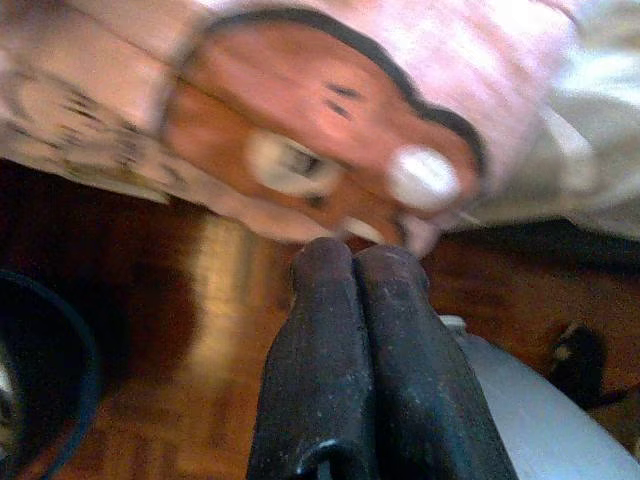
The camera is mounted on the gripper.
The distance from the camera to the spot at pixel (470, 34) is 229 millimeters.
The spot at pixel (500, 78) lies at roughly 239 millimeters from the camera.
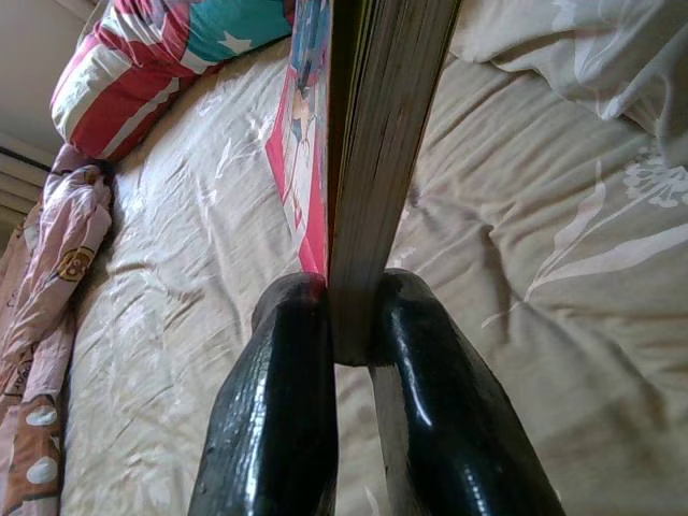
The distance from the camera to the spot at pixel (187, 34) is 782 millimeters.
The spot at pixel (417, 142) lies at roughly 71 millimeters from the camera.
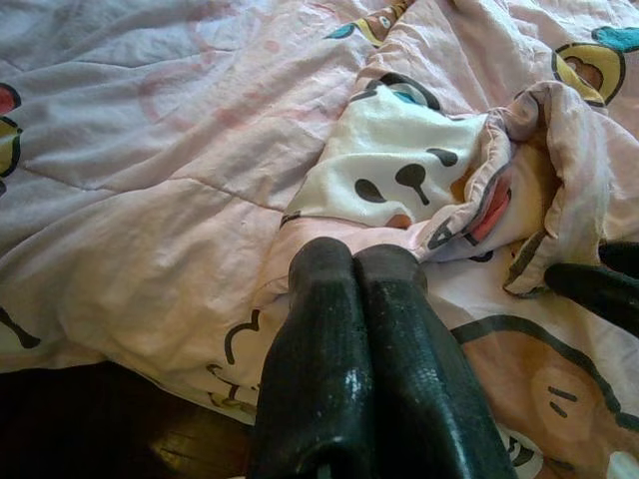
The distance from the camera to the spot at pixel (98, 124) is 297 millimeters.
The spot at pixel (250, 211) lies at roughly 284 millimeters from the camera.
